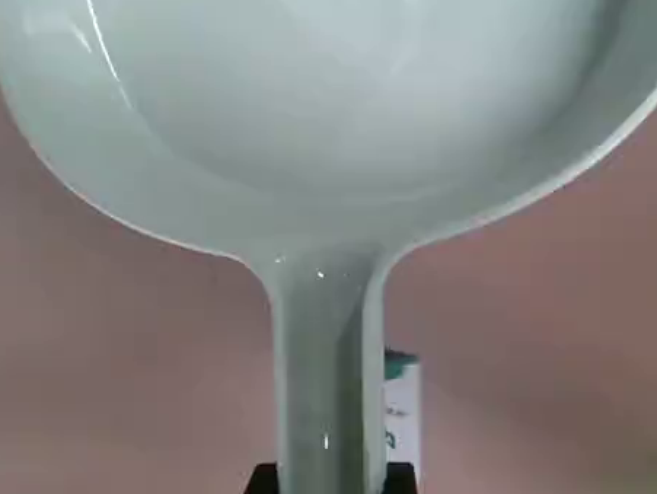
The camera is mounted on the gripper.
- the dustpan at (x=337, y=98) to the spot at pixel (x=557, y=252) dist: 326 mm
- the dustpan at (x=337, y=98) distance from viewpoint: 213 mm
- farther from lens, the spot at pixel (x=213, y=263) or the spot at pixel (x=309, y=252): The spot at pixel (x=213, y=263)
